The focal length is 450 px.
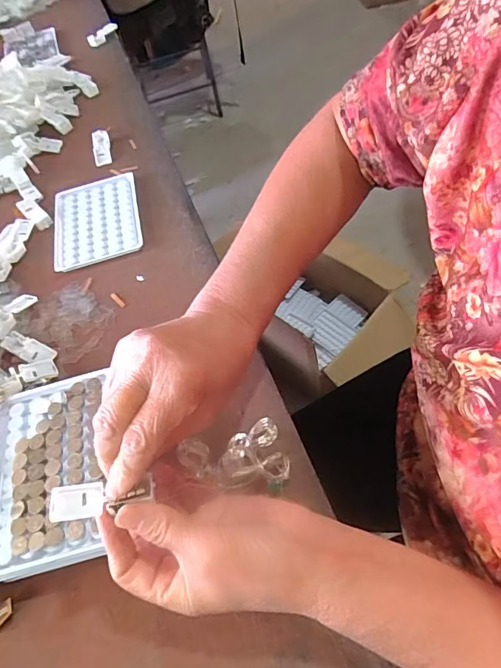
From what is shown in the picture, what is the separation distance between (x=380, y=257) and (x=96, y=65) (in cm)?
93.4

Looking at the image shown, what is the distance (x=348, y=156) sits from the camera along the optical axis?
0.358 metres

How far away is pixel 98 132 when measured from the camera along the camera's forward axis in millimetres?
574

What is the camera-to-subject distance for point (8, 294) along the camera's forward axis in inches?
17.80

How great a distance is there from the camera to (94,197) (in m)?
0.520

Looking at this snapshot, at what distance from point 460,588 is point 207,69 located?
87.55 inches

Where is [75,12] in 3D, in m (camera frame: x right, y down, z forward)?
(-0.350, -0.641, 0.894)

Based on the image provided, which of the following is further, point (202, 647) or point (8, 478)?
point (8, 478)

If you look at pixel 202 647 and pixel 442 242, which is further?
pixel 442 242

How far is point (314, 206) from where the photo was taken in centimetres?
34.8

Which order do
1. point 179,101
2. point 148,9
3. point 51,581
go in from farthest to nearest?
point 179,101
point 148,9
point 51,581

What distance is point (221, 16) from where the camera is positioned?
2313mm

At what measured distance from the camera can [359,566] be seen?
243mm

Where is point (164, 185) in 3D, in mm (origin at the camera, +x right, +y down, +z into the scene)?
(-101, -173, 525)

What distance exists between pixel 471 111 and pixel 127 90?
0.557 metres

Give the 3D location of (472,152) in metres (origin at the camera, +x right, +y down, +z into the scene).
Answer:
(0.129, -0.105, 0.260)

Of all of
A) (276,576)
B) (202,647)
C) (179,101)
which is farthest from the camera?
(179,101)

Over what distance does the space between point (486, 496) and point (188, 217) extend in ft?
1.229

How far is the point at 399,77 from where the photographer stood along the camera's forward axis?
0.276 metres

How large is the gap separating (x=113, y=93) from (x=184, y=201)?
283mm

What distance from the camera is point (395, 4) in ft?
7.679

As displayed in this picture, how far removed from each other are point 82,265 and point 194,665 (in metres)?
0.362

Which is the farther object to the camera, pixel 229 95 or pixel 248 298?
pixel 229 95
